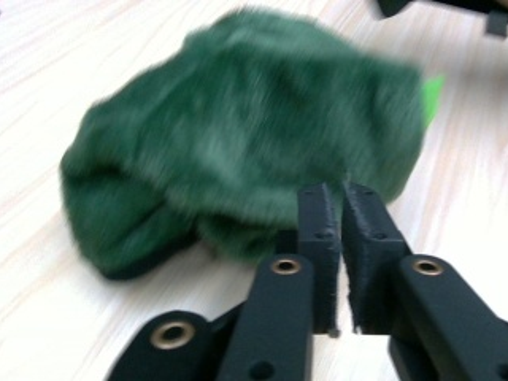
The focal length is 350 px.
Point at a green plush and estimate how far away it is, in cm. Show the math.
Location: (273, 111)
Opposite edges: (68, 215), (403, 65)
Size in pixels = √((403 − 68)² + (215 − 65)²) = 367 px
Actual size ≈ 15.6 cm
Distance = focal length × actual size / size in pixels = 350 × 15.6 / 367 = 14.9 cm
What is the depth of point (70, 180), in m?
0.15
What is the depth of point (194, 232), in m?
0.17
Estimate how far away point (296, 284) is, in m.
0.06
